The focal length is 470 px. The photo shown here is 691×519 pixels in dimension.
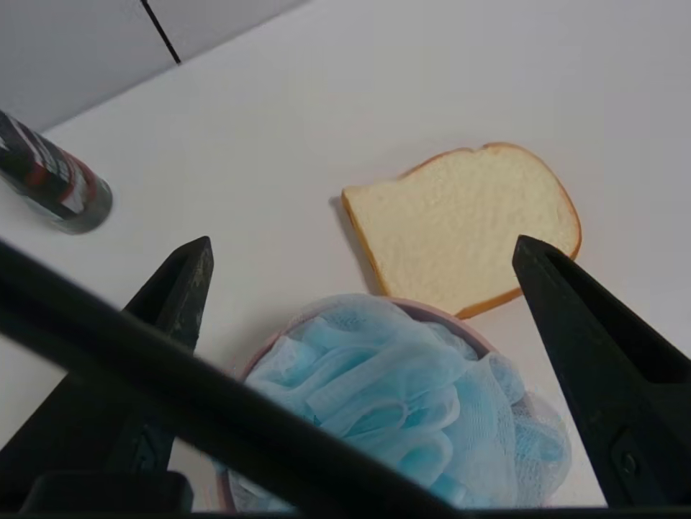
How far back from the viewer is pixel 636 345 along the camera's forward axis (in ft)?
0.292

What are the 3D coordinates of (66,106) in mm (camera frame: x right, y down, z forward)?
(-232, -127, 374)

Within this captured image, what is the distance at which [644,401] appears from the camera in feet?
0.249

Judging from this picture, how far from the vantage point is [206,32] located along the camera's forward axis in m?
0.381

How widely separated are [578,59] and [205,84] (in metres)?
0.296

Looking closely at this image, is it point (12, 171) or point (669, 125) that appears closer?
point (12, 171)

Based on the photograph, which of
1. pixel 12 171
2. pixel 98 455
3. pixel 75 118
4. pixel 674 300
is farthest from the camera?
pixel 75 118

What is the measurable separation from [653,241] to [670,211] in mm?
26

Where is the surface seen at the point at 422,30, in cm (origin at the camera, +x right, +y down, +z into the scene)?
(6.3, -18.7, 38.3)

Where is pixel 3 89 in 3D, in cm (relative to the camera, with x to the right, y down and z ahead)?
(-25.5, -12.7, 33.3)

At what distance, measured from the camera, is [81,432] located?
6.4 cm

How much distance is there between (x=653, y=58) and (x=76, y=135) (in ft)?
1.507

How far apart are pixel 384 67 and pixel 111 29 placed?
0.208 m

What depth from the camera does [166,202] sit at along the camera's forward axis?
35.0 centimetres

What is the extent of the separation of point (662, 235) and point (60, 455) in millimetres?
350

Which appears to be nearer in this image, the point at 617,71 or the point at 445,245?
the point at 445,245

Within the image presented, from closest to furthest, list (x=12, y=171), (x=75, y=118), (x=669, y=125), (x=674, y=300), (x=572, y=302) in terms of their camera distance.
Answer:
(x=572, y=302)
(x=12, y=171)
(x=674, y=300)
(x=669, y=125)
(x=75, y=118)

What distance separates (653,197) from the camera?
31.7 centimetres

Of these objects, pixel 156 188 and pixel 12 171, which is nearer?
pixel 12 171

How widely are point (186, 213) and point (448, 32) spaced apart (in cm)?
25.4

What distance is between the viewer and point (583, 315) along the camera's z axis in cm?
9.6

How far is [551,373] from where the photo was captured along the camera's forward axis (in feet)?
0.935

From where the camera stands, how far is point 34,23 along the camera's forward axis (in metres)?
0.304
